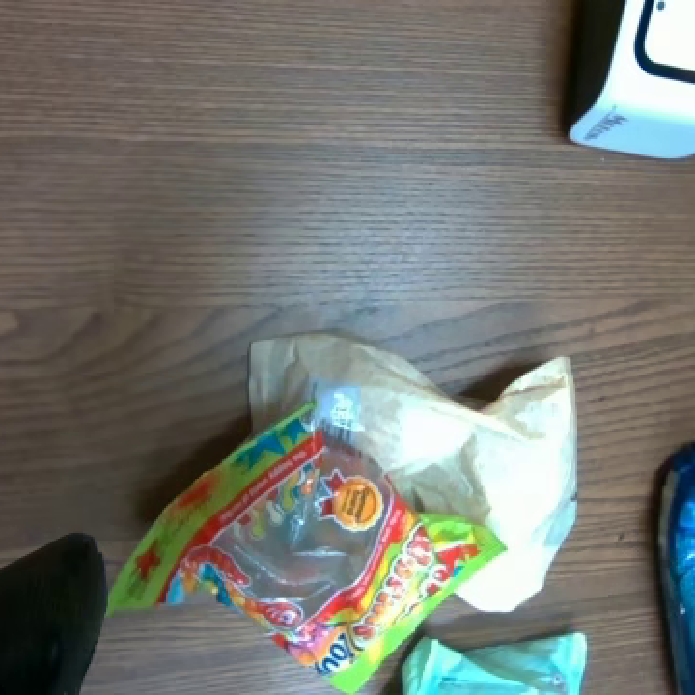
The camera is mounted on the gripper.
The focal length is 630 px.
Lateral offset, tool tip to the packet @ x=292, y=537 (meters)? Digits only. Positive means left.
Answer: +0.062
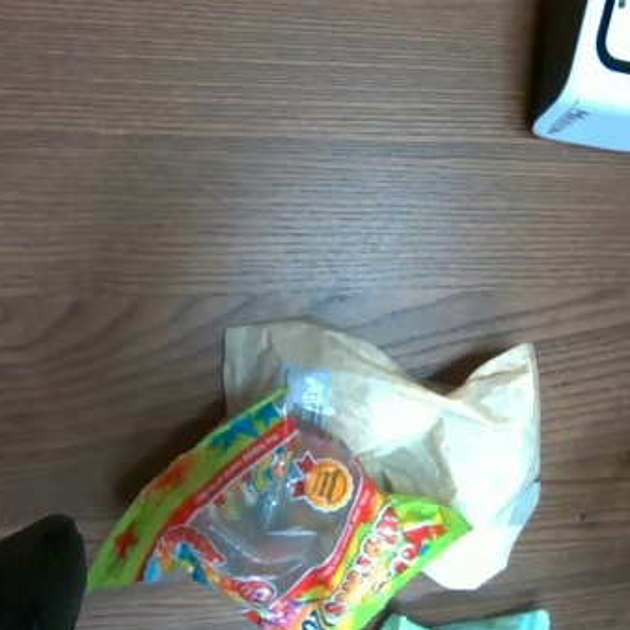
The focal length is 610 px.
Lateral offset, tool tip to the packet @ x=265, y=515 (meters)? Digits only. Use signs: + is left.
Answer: +0.061
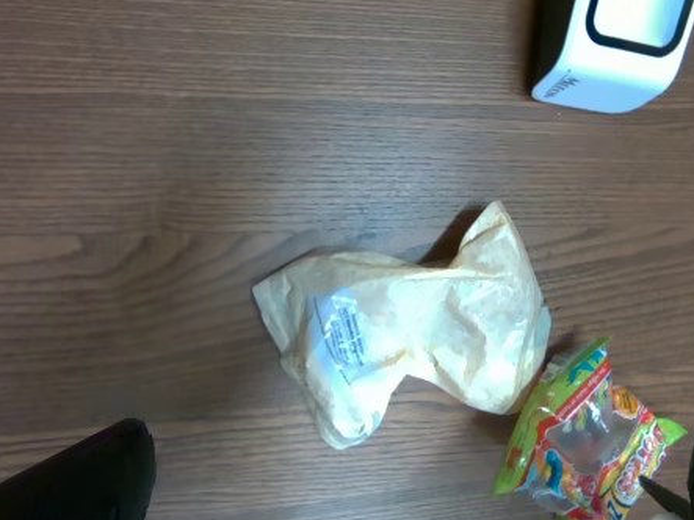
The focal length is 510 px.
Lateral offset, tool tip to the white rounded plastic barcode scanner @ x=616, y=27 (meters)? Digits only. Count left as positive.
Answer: -0.130
